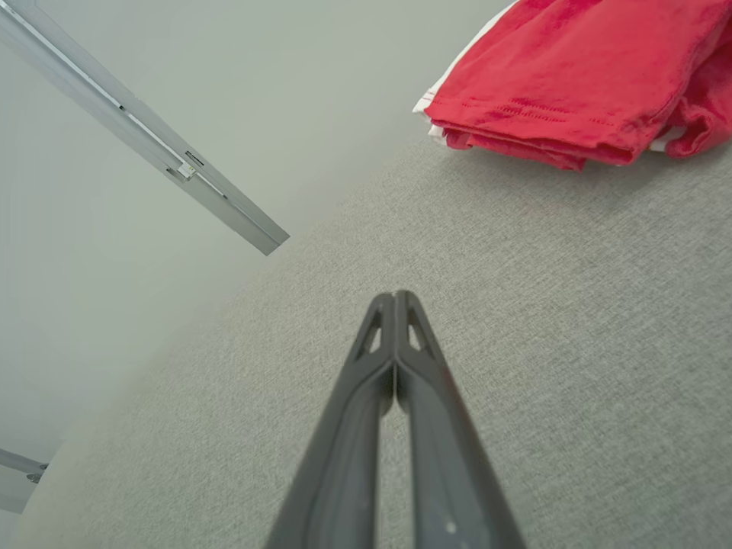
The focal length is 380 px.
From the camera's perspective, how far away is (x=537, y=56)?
20.9cm

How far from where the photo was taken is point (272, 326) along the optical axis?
333 millimetres

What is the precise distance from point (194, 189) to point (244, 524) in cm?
65.5

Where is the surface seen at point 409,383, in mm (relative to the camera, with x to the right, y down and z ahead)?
(9, 22, 76)

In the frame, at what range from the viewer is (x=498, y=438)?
0.532ft

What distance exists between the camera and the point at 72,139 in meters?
0.66

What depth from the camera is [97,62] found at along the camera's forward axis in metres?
0.60

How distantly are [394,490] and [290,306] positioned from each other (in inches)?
7.62

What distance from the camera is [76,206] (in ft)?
2.36

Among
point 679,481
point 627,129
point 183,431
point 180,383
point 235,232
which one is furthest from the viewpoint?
point 235,232

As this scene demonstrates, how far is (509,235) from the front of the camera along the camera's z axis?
0.22 metres

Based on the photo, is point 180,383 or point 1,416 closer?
point 180,383

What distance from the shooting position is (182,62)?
0.62 meters

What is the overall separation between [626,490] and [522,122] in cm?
17.9

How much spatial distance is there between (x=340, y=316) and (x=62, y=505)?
0.40 m

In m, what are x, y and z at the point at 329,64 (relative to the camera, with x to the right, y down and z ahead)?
(-0.062, -0.359, 0.646)

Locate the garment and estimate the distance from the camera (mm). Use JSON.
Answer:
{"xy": [595, 84], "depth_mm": 179}

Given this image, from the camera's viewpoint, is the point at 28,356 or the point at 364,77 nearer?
the point at 364,77
